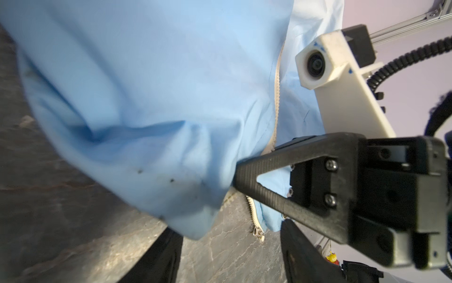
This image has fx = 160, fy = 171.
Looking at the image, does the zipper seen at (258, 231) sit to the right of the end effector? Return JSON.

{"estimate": true}

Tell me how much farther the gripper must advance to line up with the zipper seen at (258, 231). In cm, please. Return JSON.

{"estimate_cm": 8.9}

